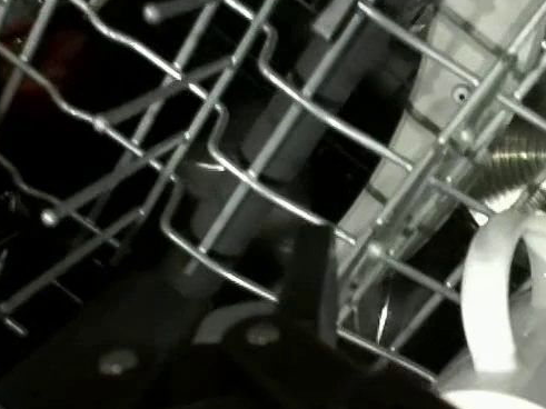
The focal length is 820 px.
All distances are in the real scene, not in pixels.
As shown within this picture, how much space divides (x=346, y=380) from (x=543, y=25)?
19.7cm

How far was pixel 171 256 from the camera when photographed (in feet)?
1.145

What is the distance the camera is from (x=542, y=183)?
0.303 metres

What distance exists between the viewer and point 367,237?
12.30 inches

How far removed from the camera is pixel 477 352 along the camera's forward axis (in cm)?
23.8

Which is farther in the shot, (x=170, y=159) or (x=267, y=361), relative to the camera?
(x=170, y=159)

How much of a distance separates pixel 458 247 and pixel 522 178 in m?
0.045

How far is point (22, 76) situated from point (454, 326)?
216mm

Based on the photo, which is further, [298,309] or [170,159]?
[170,159]

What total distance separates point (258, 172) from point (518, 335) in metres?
0.114

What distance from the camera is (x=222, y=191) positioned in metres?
0.326

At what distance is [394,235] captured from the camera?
338 millimetres

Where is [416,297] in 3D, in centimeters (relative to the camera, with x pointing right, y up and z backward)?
(6.1, -4.0, -34.5)

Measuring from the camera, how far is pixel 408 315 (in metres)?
0.346

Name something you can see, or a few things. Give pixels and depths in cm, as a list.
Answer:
- loop handle (485, 309): 23.6 cm

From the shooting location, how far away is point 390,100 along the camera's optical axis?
0.336 meters

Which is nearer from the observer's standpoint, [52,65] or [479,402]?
[479,402]

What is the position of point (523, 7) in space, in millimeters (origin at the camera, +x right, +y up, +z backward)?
(95, 75, -298)
